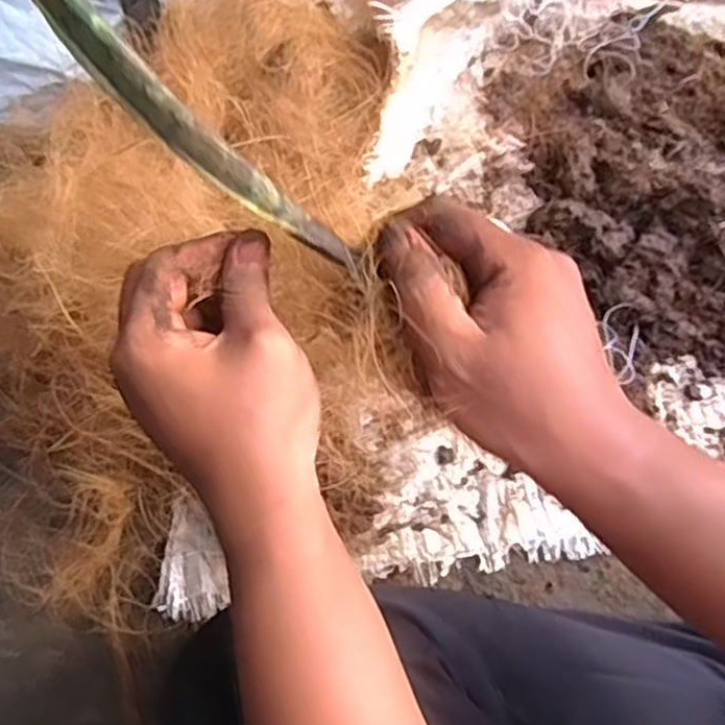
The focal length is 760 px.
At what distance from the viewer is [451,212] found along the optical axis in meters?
0.34

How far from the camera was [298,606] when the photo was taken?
0.32 metres

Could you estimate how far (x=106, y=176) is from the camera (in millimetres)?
459

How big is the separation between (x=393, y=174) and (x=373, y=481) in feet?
0.89

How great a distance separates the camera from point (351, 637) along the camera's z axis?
32.6 cm

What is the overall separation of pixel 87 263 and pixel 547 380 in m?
0.28

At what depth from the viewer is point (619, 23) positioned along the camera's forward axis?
0.73 meters

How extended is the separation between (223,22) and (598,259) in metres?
0.36

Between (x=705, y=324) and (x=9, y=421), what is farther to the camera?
(x=705, y=324)

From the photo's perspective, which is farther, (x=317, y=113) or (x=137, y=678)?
(x=317, y=113)

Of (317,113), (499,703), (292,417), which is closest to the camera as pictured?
(292,417)

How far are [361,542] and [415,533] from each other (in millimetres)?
43

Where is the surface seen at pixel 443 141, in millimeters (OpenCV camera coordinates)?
(70, -196, 691)

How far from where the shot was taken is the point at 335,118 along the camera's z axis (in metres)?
0.63

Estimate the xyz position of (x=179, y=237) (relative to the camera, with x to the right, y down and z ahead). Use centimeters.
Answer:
(-11.4, -7.8, 46.7)

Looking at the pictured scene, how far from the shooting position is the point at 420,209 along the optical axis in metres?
0.34

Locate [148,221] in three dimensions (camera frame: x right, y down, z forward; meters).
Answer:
(-0.132, -0.087, 0.461)

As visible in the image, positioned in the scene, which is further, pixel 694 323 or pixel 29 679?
pixel 694 323

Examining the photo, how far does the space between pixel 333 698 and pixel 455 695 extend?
0.396ft

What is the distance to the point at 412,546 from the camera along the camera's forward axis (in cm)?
57.9

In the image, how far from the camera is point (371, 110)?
63.7cm

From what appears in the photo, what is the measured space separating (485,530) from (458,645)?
17.1cm

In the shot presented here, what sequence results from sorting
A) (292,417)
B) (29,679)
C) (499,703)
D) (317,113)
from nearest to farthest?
(292,417), (499,703), (29,679), (317,113)
